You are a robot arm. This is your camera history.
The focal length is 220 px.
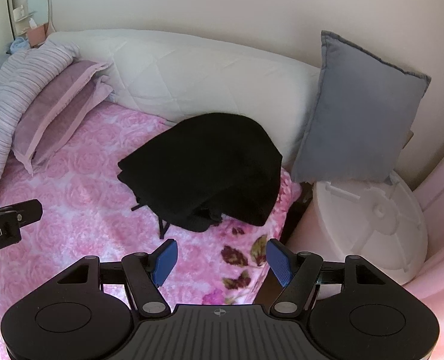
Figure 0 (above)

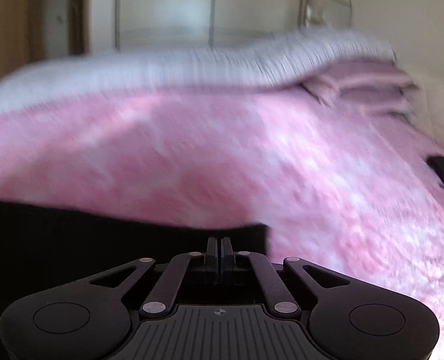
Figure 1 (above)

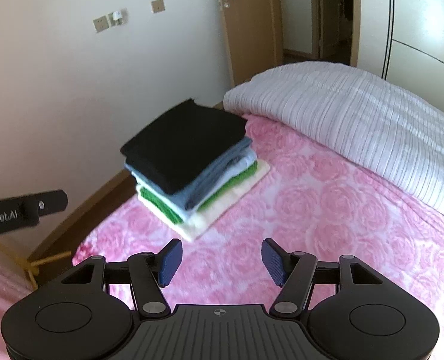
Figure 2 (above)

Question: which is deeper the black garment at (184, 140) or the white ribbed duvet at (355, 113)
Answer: the white ribbed duvet

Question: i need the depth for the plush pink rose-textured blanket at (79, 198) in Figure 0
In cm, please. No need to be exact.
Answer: 52 cm

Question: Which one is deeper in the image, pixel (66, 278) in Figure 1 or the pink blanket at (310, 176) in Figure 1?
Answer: the pink blanket at (310, 176) in Figure 1

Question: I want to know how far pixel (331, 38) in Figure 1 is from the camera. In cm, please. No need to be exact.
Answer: 61 cm

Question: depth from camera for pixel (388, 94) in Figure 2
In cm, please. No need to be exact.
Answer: 66 cm

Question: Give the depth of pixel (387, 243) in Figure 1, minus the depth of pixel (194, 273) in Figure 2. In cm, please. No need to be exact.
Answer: -26 cm

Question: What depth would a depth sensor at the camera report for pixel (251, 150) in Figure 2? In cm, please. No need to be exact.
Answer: 58 cm

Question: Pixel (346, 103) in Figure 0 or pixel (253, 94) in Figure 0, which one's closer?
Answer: pixel (346, 103) in Figure 0

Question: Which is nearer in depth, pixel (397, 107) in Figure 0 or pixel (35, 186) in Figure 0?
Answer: pixel (397, 107) in Figure 0

